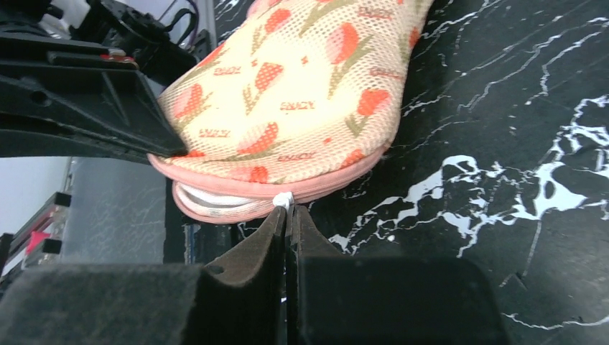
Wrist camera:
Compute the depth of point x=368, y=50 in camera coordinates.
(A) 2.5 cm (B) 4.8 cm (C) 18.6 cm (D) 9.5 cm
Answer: (C)
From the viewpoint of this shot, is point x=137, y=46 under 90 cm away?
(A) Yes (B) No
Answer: (A)
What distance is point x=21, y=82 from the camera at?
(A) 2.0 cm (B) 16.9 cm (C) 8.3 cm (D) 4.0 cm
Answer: (B)
